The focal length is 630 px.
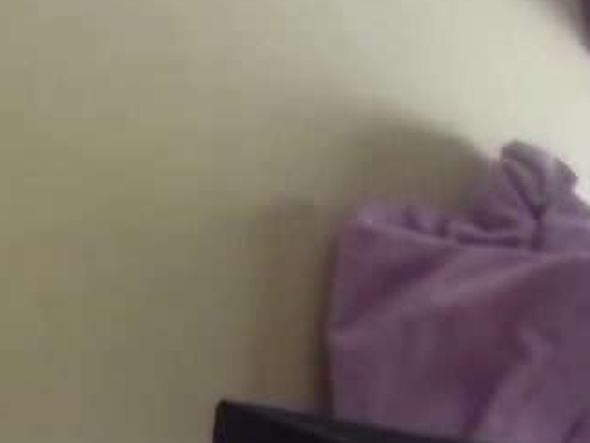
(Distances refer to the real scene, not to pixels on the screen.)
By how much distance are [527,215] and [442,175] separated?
62 millimetres

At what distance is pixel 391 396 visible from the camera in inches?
9.56

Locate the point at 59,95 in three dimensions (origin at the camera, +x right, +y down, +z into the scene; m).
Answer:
(-0.098, -0.055, 0.249)

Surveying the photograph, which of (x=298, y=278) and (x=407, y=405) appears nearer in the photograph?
(x=407, y=405)

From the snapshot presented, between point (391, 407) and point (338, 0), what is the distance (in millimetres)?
221

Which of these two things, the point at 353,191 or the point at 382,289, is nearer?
the point at 382,289

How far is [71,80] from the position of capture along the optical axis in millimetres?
254

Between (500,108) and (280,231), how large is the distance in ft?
0.633

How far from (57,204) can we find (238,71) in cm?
11.3

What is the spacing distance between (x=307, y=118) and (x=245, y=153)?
0.042 metres

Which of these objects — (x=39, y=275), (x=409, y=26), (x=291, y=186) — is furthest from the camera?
(x=409, y=26)

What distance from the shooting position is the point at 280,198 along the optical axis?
0.280 metres

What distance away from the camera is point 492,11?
422 mm

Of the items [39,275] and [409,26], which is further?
[409,26]

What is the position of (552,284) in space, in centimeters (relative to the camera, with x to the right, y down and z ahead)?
(11.4, 2.4, 25.3)

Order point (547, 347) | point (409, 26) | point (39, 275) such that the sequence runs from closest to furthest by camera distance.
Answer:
1. point (39, 275)
2. point (547, 347)
3. point (409, 26)

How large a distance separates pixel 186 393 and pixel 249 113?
0.130 metres

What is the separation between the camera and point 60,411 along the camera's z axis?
205 mm

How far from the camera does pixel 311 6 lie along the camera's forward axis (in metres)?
0.335

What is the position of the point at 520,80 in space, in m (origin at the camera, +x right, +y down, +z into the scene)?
(0.161, -0.092, 0.405)

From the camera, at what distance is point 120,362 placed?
0.729ft

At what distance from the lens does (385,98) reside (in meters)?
0.334

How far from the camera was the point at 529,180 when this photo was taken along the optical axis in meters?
0.295
